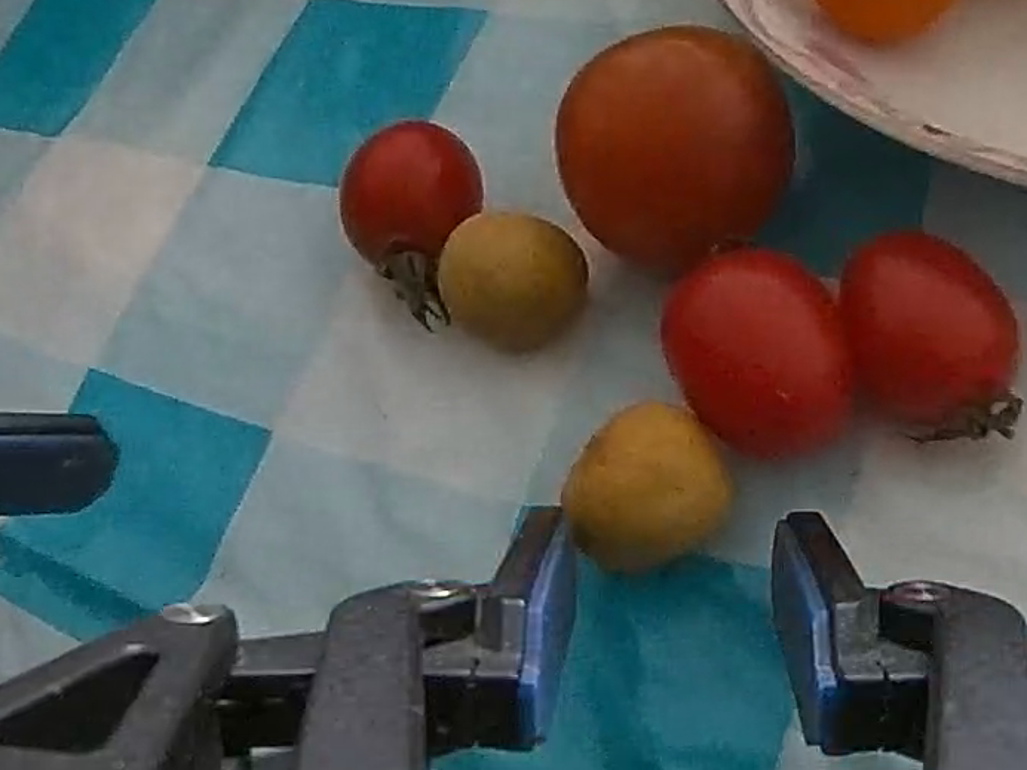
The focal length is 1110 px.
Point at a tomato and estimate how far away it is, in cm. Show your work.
Pixel: (756, 352)
Endpoints: (726, 254), (789, 455)
Size in the image = √((789 − 726)² + (455 − 254)²) = 211 px
Physical size ≈ 3.3 cm
Depth = focal length × physical size / size in the image = 1110 × 3.3 / 211 = 17.4 cm
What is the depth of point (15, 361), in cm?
22.7
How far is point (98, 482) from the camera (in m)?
0.17
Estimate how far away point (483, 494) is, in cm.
19.0
